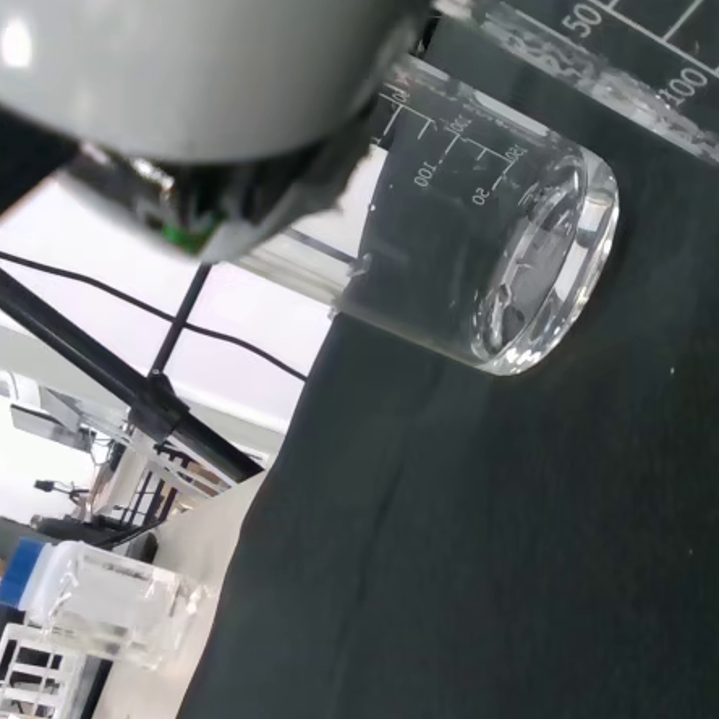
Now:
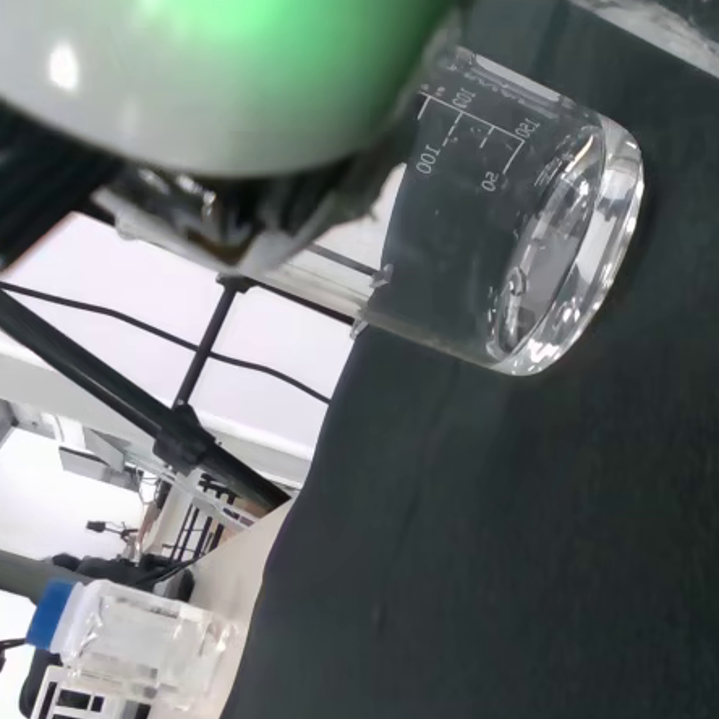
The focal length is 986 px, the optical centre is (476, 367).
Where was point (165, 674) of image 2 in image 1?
[135, 633]
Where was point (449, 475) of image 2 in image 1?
[428, 458]
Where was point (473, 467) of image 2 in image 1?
[452, 452]
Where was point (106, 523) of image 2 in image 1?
[54, 483]
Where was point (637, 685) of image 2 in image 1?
[590, 640]
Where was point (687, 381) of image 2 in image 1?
[645, 392]
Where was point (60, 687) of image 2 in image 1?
[20, 645]
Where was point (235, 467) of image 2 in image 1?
[208, 437]
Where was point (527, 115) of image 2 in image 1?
[516, 142]
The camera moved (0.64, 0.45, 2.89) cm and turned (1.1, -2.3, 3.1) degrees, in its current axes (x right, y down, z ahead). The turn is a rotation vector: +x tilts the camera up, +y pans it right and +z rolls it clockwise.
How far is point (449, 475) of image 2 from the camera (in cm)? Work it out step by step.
Match in image 1: (428, 458)
Lens distortion: small
Without the rotation = (428, 458) rotated by (-1.1, 2.3, -3.1) degrees = (473, 478)
Shift in x = 473 - 449 = 24 px
Pixels from centre = 473 - 476 = -3 px
Depth = (focal length · move right - pixels from centre · move ahead) / shift = (986 · 0.64 - (-3) · 2.89) / 24 = (631.04 - (-8.67)) / 24 = 639.71 / 24 = 26.7 cm
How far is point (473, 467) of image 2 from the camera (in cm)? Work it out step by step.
Match in image 1: (452, 452)
Lens distortion: small
Without the rotation = (452, 452) rotated by (-1.1, 2.3, -3.1) degrees = (497, 471)
Shift in x = 497 - 473 = 24 px
Pixels from centre = 497 - 476 = 21 px
Depth = (focal length · move right - pixels from centre · move ahead) / shift = (986 · 0.64 - 21 · 2.89) / 24 = (631.04 - 60.69) / 24 = 570.35 / 24 = 23.8 cm
